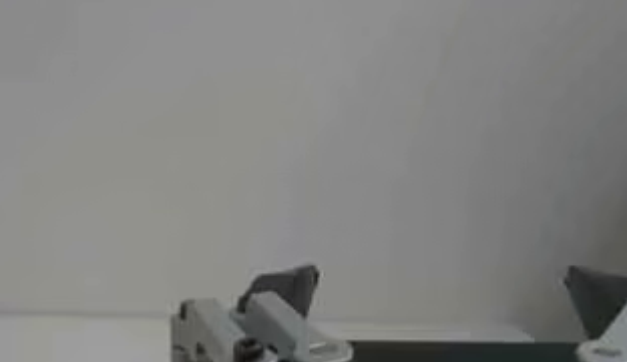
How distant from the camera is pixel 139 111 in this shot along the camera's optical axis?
655 mm

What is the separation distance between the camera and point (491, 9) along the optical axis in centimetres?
66.3

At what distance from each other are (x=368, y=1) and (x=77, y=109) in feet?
0.973

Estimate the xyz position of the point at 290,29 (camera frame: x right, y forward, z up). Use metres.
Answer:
(-0.021, 0.653, 0.151)

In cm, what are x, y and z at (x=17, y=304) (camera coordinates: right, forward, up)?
(-27.0, 66.9, -11.2)

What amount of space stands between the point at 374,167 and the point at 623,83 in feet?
0.970

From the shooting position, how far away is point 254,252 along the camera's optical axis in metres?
0.679

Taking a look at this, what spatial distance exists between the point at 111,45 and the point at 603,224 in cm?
54.6

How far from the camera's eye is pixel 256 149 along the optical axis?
0.666 m

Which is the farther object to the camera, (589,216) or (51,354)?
(589,216)

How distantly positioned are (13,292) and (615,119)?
0.633m

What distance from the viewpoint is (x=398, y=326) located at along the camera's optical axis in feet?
2.276

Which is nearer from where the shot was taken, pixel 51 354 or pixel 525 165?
pixel 51 354

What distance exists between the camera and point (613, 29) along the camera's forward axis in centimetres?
67.5

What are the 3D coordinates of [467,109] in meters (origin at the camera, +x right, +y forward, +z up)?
(0.162, 0.675, 0.075)

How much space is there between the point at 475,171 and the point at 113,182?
0.359 meters

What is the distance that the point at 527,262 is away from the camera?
703 millimetres

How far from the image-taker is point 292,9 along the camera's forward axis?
2.135 ft

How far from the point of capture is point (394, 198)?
26.87 inches

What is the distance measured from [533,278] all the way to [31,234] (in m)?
0.506
